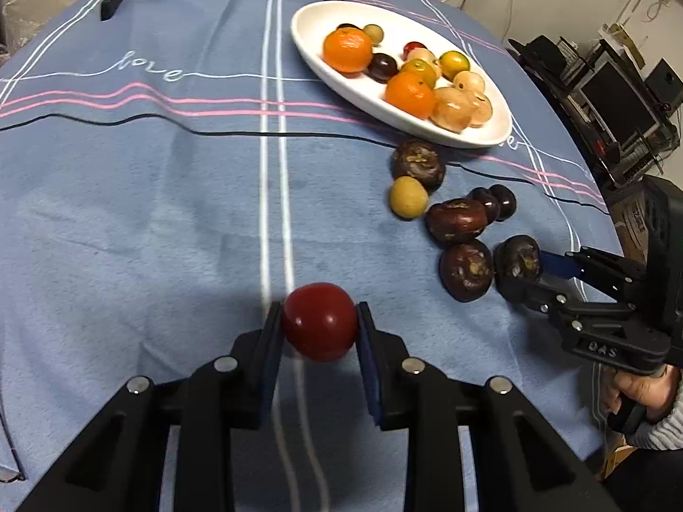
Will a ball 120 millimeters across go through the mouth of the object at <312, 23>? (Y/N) Y.
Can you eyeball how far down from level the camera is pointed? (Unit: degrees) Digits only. 60
